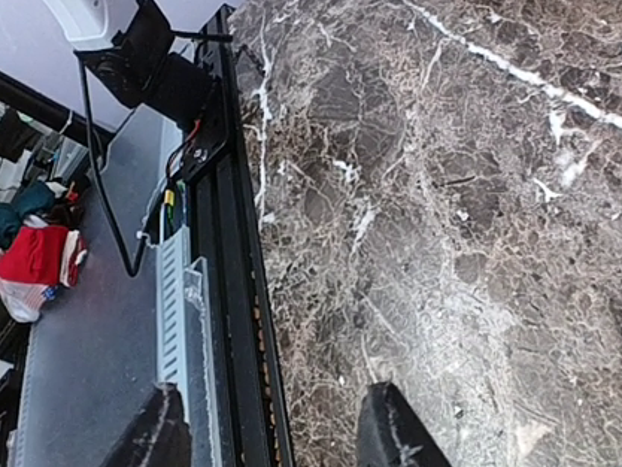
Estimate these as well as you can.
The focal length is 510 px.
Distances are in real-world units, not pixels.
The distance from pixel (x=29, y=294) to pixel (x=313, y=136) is five hundred millimetres.
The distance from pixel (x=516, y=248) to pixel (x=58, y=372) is five hundred thirty-one millimetres.
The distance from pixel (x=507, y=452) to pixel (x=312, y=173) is two hundred twenty-seven millimetres.
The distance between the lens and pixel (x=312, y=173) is three hundred fifty-three millimetres.
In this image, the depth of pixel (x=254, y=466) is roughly two hundred seventy-seven millimetres.
